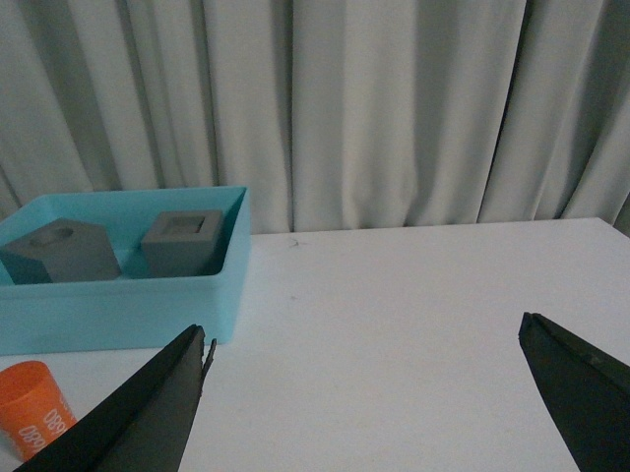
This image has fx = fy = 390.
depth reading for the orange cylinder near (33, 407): 31 cm
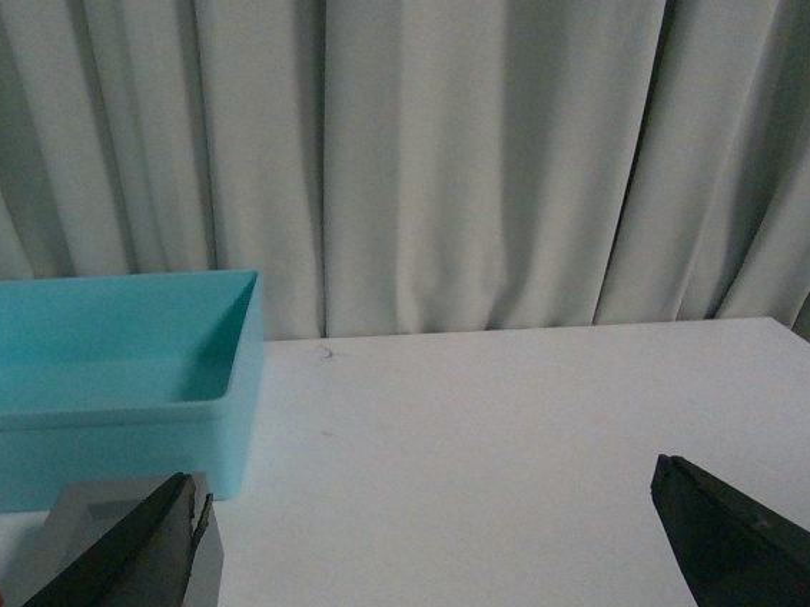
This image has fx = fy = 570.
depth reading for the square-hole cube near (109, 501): 35 cm
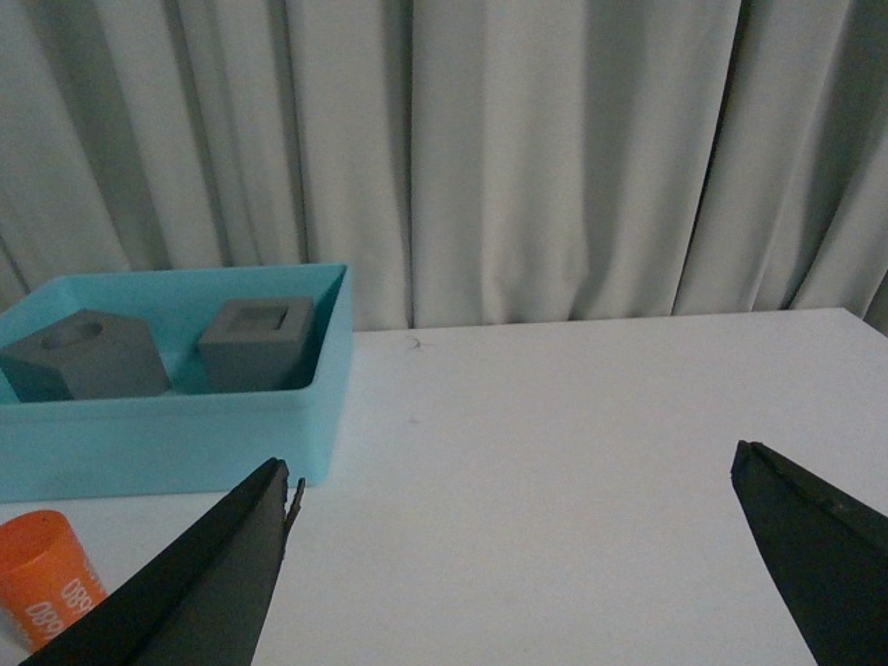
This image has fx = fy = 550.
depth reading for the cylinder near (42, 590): 31 cm
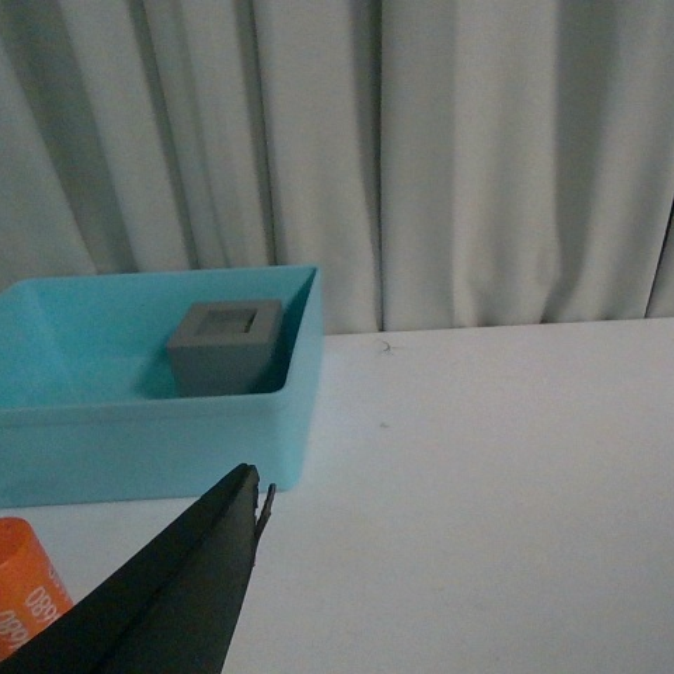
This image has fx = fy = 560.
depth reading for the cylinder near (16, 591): 31 cm
